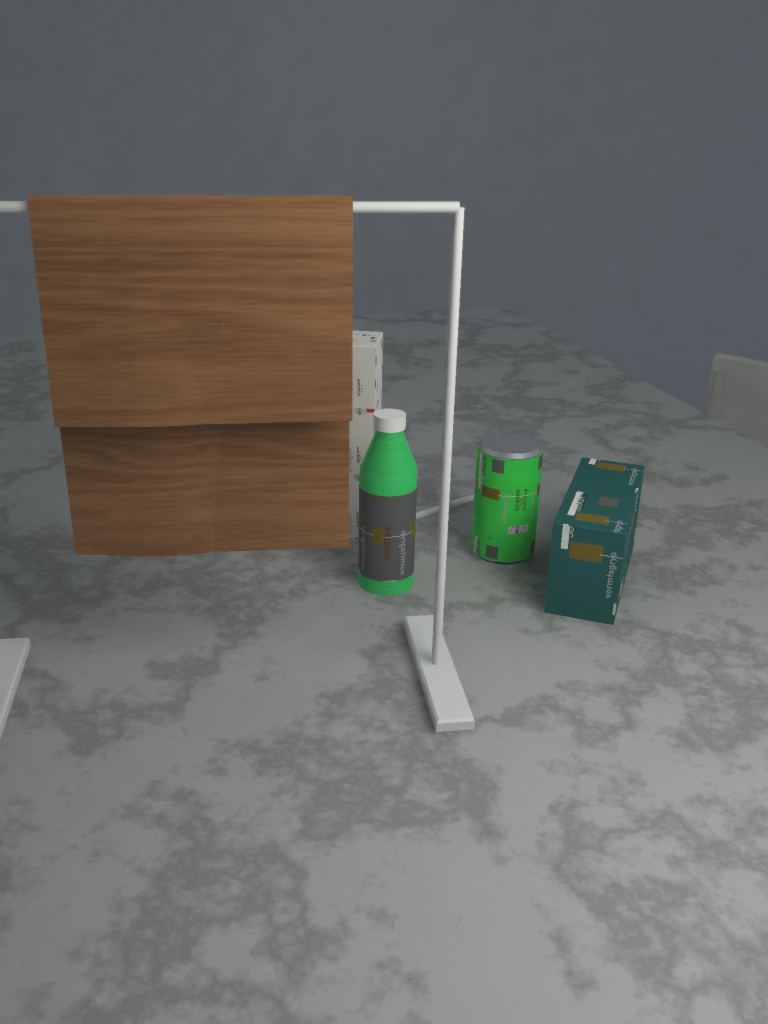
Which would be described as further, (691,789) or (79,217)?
(691,789)

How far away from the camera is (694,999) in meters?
0.562

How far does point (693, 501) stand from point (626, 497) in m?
0.265

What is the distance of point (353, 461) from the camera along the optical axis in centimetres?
104.5

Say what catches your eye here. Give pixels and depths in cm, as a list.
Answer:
- can [506, 498]: 100.0 cm
- bottle [387, 508]: 93.3 cm

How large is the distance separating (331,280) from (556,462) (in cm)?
66.5

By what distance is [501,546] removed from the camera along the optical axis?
1.023m

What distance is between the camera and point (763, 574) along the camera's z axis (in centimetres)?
102.7

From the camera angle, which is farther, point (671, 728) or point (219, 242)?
point (671, 728)

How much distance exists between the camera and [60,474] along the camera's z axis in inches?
48.34

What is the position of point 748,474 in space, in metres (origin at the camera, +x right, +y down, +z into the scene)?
(0.460, -0.047, 1.273)

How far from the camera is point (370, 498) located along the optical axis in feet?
3.067

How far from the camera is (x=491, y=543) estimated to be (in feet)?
3.364

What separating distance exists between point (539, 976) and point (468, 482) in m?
0.722

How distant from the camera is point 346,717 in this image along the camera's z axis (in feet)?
2.601

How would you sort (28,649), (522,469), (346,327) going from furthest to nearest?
(522,469) > (28,649) > (346,327)

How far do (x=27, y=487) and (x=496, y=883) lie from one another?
78.5 centimetres

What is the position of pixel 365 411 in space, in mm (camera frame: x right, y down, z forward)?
(-19, -102, 1021)
